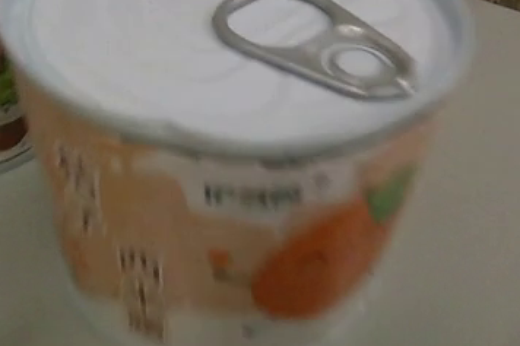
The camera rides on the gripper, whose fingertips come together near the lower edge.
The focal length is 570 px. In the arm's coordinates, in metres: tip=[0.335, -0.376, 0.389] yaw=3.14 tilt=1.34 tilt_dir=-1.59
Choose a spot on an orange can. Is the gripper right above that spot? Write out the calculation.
Orange can: at (238, 133)
Spot straight below the gripper: (267, 341)
Offset right in the image ≈ -0.006 m
Offset up in the image ≈ 0.002 m
Image right, in the arm's axes = (cos(yaw), sin(yaw)) = (cos(3.14), sin(3.14)) = (-1.000, 0.002)
Image up, in the arm's axes = (-sin(yaw), cos(yaw)) = (-0.002, -1.000)
Move = offset right × image right + offset up × image up = -0.006 × (-1.000, 0.002) + 0.002 × (-0.002, -1.000) = (0.006, -0.002) m
Target = tip + move = (0.335, -0.376) + (0.006, -0.002) = (0.341, -0.378) m
Length of the move = √(0.006² + (-0.002)²) = 0.006 m
Lined up (within 0.02 m)? 0.006 < 0.02, so yes
